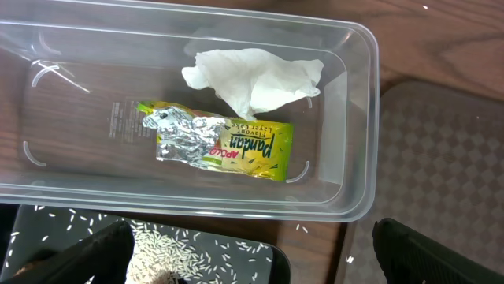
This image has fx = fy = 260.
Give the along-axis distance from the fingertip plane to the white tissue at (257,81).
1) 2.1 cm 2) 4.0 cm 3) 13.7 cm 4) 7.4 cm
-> 3) 13.7 cm
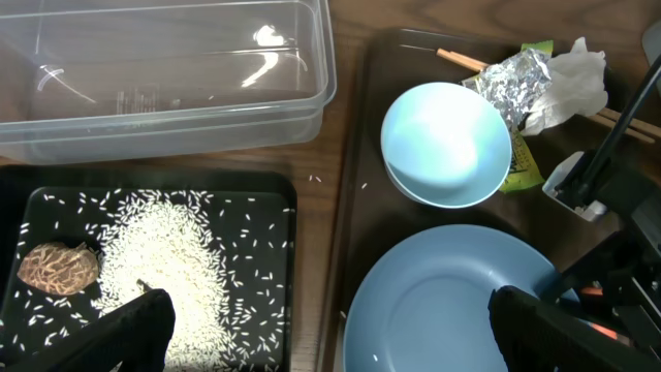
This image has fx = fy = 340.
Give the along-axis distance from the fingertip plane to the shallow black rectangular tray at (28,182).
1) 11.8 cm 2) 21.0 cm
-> 2) 21.0 cm
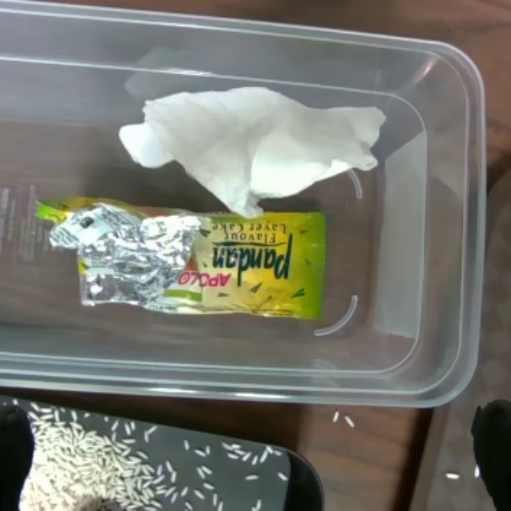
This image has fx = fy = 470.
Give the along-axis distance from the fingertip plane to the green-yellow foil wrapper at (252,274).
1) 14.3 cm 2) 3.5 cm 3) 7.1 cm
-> 1) 14.3 cm
